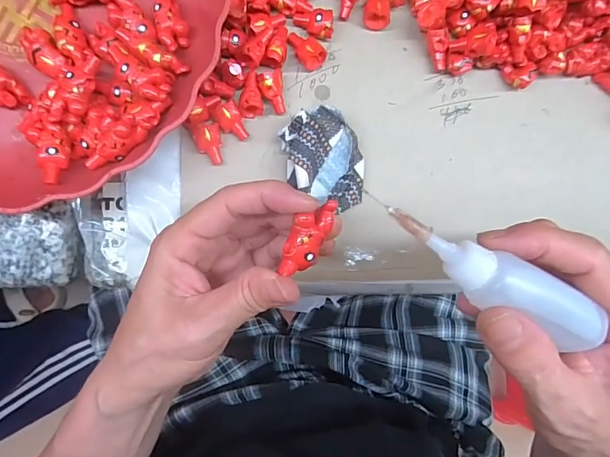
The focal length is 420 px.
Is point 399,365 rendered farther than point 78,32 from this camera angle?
Yes

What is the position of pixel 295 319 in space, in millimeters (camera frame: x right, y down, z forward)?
(-11, 106, 491)

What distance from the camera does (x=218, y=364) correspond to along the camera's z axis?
405 millimetres

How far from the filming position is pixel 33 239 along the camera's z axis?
0.259 meters

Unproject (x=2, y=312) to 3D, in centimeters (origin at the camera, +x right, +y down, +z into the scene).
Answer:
(-61.3, 17.0, 85.4)

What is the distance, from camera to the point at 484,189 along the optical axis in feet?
0.913

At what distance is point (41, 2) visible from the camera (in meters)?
0.252

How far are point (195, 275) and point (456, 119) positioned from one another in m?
0.194

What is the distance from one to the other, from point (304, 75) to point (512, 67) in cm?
13.4

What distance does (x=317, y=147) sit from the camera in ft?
0.824

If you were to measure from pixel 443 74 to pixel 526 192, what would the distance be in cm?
9.6

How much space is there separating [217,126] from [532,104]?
0.678 feet

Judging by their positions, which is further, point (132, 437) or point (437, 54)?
point (437, 54)

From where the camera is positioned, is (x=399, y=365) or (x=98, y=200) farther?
(x=399, y=365)

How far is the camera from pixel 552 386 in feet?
0.524

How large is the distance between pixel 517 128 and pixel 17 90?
311 mm

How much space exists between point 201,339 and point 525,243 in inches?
5.52

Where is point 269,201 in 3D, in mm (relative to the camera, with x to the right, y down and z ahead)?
(-16, -12, 187)

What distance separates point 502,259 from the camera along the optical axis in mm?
161

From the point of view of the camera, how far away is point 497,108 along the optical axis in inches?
10.98

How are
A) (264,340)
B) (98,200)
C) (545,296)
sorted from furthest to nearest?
(264,340)
(98,200)
(545,296)

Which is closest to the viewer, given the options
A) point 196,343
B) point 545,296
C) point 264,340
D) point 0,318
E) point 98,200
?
point 545,296

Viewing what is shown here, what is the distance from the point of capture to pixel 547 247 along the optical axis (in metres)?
0.161
